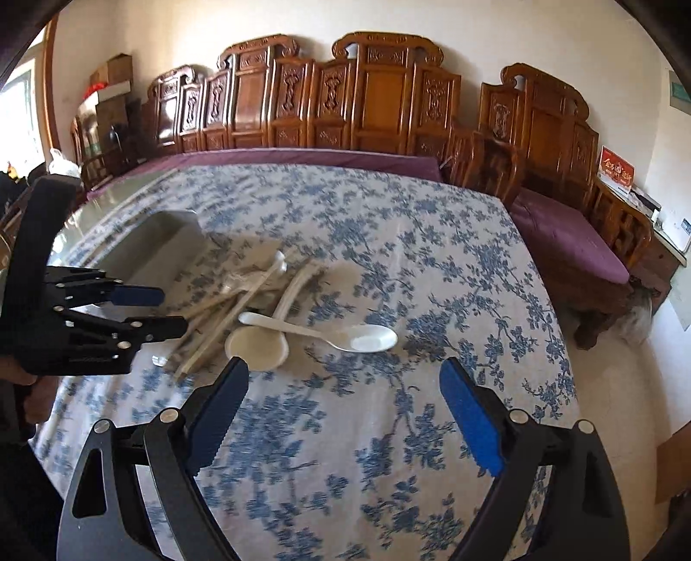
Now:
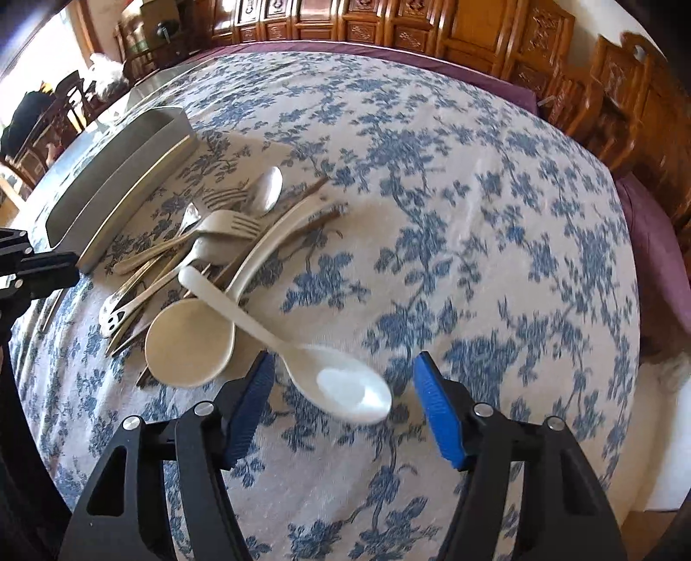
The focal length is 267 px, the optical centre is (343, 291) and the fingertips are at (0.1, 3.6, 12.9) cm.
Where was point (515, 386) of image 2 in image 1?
[456, 333]
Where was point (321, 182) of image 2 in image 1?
[308, 258]
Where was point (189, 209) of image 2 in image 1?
[226, 280]
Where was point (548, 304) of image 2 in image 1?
[461, 290]
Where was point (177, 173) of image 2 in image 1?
[196, 262]
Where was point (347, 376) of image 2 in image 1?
[367, 338]
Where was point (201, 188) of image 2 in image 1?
[223, 270]
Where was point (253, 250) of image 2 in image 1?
[283, 297]
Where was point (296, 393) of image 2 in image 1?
[334, 361]
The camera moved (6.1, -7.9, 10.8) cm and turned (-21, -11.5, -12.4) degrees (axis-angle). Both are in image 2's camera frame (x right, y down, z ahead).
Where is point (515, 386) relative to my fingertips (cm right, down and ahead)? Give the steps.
In image 1: (456, 333)
Lens distortion: too large to triangulate
Estimated depth ≈ 13.8 cm
Right of the camera ≈ 11.1 cm
Down from the camera ≈ 6.2 cm
From the fingertips = (right, down, depth) − fingertips = (11.1, 6.2, 13.8) − (0.1, 3.6, 12.9) = (11.0, 2.6, 0.9) cm
Is that point where the fingertips would close? no
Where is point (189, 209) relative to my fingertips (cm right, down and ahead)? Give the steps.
In image 1: (226, 280)
Lens distortion: too large to triangulate
Estimated depth ≈ 17.8 cm
Right of the camera ≈ -12.2 cm
Down from the camera ≈ -6.4 cm
From the fingertips = (right, down, depth) − fingertips = (-12.2, -6.4, 17.8) − (0.1, 3.6, 12.9) = (-12.3, -10.0, 4.9) cm
Is that point where the fingertips would close? no
